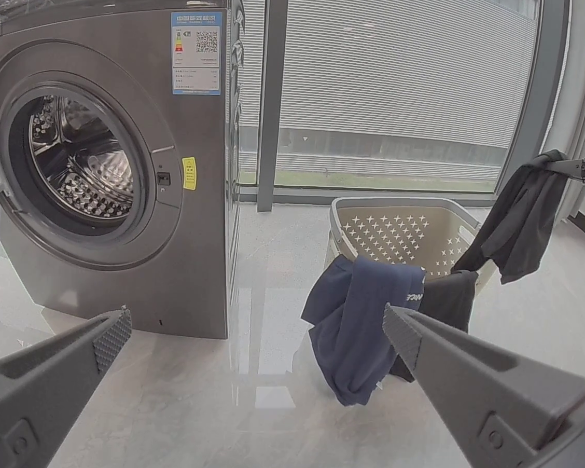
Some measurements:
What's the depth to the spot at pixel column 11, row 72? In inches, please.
9.3 inches
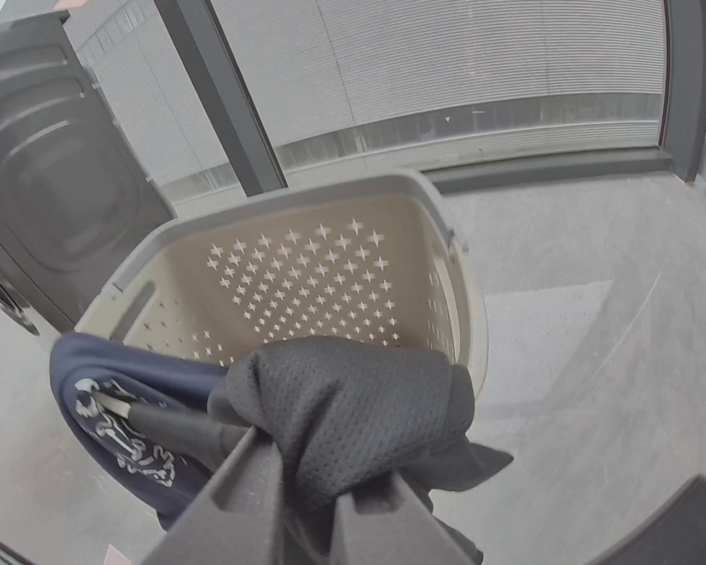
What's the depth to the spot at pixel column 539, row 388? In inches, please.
17.1 inches
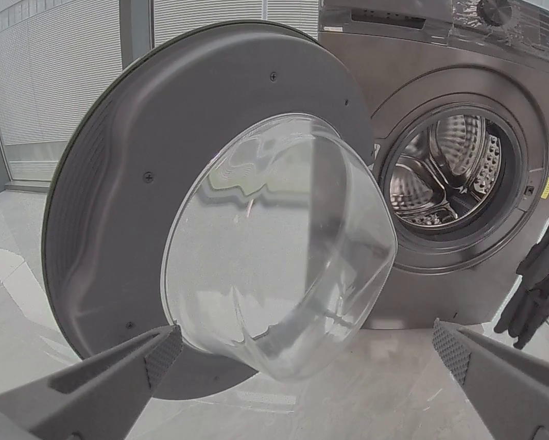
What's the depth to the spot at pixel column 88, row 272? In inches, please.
6.3 inches
